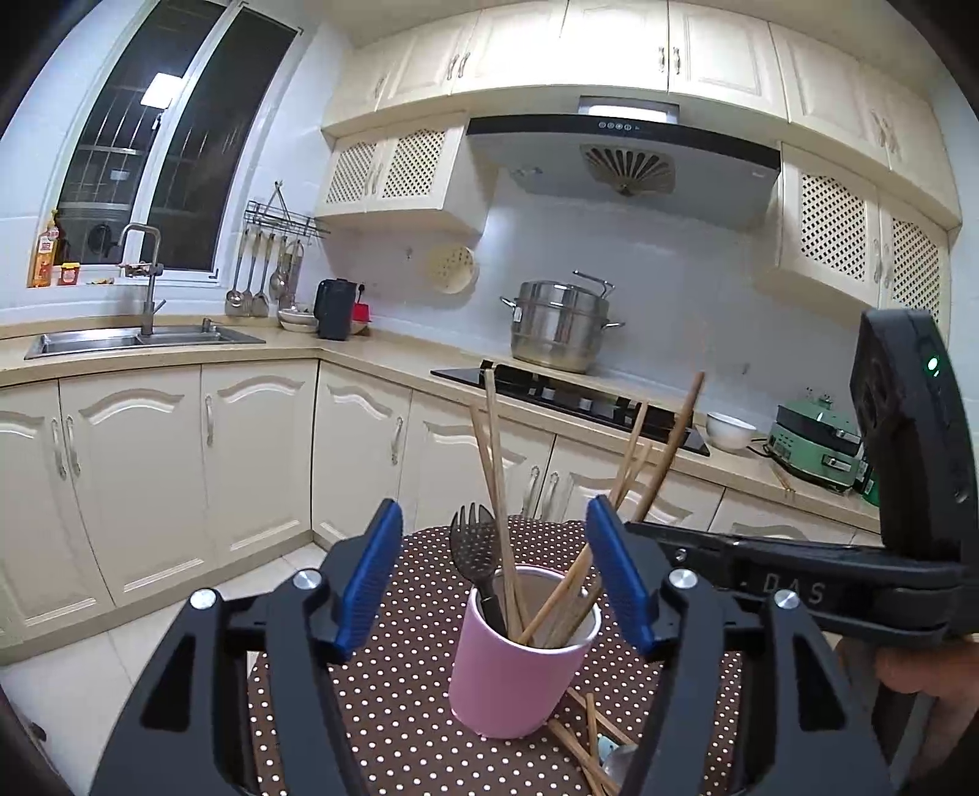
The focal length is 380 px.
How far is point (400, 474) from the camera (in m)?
1.057
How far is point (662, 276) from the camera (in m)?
1.193
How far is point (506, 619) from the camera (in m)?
0.207
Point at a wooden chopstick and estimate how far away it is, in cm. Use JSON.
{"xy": [599, 717], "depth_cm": 20.8}
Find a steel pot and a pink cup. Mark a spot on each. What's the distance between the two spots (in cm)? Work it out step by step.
Steel pot: pixel (558, 324), depth: about 103.2 cm
Pink cup: pixel (505, 686), depth: about 17.7 cm
Offset across the image: about 43.8 cm
Depth offset = 103.2 - 17.7 = 85.5 cm
Distance = sqrt(offset across the image^2 + depth offset^2) = sqrt(43.8^2 + 85.5^2) = 96.1 cm
